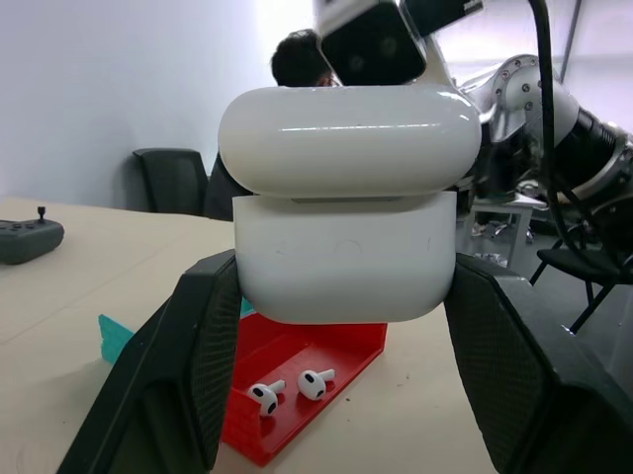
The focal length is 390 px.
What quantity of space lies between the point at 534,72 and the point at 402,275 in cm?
21.5

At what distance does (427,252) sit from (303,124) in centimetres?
3.7

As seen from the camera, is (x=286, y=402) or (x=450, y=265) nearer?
(x=450, y=265)

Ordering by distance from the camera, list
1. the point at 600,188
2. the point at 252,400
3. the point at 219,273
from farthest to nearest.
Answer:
the point at 600,188 → the point at 252,400 → the point at 219,273

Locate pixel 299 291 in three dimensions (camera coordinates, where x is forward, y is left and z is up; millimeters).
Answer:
(86, 4, -12)

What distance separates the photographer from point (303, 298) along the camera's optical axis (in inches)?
3.41

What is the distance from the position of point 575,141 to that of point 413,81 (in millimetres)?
143

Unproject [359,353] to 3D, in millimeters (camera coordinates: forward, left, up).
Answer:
(320, -36, -95)

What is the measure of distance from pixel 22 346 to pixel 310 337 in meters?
0.227

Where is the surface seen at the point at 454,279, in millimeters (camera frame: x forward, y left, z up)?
(91, -32, -10)

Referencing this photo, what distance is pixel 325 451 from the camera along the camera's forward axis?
226mm

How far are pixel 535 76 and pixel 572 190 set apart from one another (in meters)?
0.092

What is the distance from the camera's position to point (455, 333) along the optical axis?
0.090 m

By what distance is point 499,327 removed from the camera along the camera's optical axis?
0.224 ft

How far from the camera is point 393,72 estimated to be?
0.185 m

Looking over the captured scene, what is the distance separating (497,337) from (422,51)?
15.5 centimetres

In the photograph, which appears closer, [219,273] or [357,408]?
[219,273]

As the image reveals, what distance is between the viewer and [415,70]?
18.3 cm

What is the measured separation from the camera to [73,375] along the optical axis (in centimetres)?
27.4

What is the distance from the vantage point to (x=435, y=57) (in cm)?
19.2

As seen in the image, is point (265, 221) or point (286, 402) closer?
point (265, 221)

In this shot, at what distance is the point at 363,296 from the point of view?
86mm

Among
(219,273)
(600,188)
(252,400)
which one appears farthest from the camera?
(600,188)
